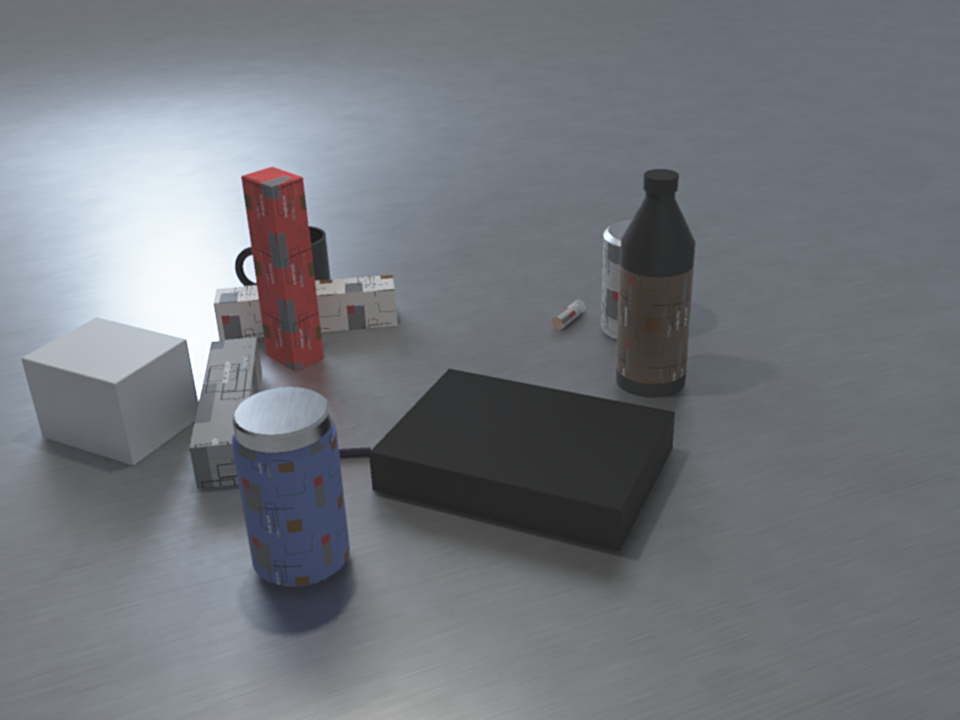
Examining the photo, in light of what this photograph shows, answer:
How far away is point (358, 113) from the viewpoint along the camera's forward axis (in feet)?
6.140

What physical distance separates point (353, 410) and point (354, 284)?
0.191 m

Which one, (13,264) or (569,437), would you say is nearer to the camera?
(569,437)

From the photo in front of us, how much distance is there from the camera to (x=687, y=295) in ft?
3.088

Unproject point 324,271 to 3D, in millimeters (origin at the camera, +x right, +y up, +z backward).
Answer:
(-170, 97, -1153)

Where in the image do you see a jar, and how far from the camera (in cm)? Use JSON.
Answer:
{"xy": [291, 485], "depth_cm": 71.2}

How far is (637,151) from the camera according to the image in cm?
162.9

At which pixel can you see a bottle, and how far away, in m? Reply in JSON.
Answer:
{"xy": [655, 292], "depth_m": 0.927}

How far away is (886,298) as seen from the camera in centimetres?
114.7

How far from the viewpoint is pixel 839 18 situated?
246.7 cm

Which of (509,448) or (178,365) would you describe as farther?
(178,365)

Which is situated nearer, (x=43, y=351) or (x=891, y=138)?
(x=43, y=351)

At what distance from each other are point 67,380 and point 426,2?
7.113ft

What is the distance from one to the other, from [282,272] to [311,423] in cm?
31.9

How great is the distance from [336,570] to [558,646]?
173 mm

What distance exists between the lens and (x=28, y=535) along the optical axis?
82.4cm

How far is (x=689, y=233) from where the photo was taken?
0.924m

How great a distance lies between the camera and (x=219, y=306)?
3.572 feet

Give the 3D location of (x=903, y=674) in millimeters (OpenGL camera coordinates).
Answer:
(269, -199, -669)
